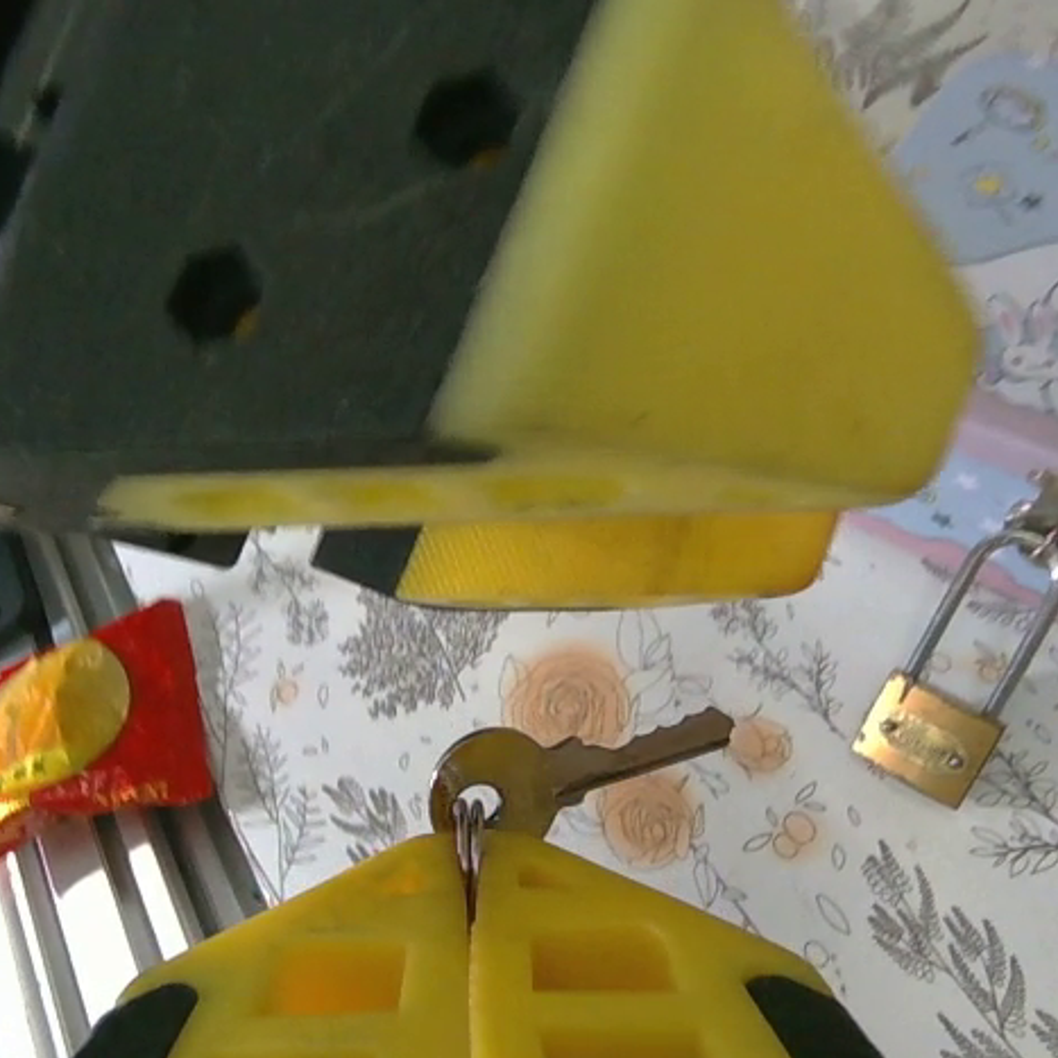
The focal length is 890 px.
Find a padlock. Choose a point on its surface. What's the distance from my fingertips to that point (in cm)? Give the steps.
Where the fingertips would meet: at (468, 880), depth ≈ 9.3 cm
Padlock: at (920, 735), depth ≈ 23.2 cm
Forward = object depth - fingertip depth = 23.2 - 9.3 = 13.9 cm
Right of the fingertips ≈ 12.2 cm
Down from the fingertips ≈ 1.5 cm
Straight-line distance = sqrt(forward^2 + right^2 + down^2) = sqrt(13.9^2 + 12.2^2 + 1.5^2) = 18.6 cm
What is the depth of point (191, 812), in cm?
30.3
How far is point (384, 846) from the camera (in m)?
0.278
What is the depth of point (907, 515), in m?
0.260
